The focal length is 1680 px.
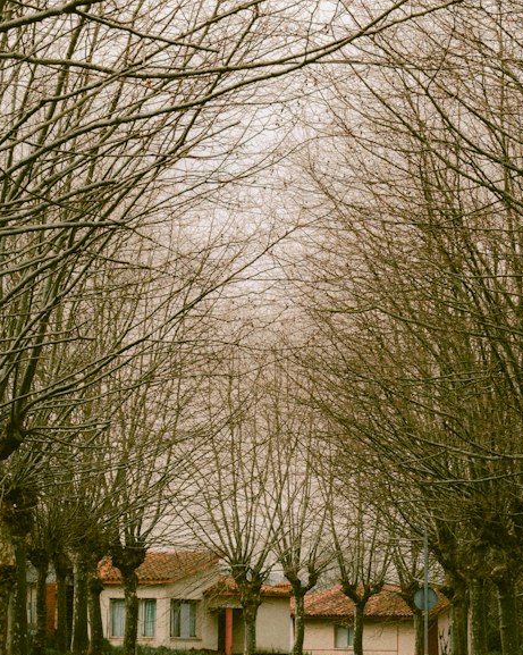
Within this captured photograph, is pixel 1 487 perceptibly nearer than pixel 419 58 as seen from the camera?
No

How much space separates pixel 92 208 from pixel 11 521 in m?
20.5

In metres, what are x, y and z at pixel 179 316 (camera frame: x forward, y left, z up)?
(21.22, 1.02, 0.14)

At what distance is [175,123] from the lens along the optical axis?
14813 mm

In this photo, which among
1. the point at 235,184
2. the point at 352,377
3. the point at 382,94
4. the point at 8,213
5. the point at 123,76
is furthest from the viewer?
the point at 352,377

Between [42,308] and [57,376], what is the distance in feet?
29.2

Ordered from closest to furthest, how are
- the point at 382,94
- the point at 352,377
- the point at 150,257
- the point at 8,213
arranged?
the point at 8,213, the point at 382,94, the point at 150,257, the point at 352,377

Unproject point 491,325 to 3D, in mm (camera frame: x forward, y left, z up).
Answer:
(25491, -3506, 34)

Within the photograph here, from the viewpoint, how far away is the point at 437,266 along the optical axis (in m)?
25.8

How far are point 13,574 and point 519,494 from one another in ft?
39.6

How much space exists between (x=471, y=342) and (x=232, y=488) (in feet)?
105

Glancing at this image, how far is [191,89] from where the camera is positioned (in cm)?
1559

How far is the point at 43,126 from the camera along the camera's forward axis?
1212 cm

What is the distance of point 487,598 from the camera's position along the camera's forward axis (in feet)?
204

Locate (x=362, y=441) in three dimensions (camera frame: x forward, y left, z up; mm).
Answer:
(42708, -2564, -2881)

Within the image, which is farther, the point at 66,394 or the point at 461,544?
the point at 461,544

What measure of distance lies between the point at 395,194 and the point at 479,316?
2.51 meters

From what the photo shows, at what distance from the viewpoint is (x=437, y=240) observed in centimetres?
2675

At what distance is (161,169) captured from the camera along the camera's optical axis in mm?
15674

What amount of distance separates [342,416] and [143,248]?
53.0ft

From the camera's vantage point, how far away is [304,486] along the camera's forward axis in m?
65.5

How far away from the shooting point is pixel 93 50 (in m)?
17.1

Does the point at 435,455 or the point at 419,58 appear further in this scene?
the point at 435,455
